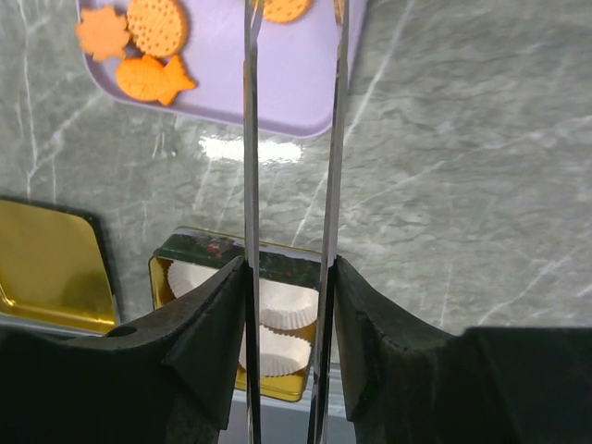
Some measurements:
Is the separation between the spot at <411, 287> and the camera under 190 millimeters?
no

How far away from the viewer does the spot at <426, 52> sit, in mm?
273 millimeters or so.

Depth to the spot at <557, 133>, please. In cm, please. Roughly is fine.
Close to 29 centimeters.

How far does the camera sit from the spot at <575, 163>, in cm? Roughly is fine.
29 centimeters from the camera.

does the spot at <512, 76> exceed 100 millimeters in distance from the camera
yes

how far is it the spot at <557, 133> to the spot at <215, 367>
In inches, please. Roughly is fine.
That's roughly 12 inches.

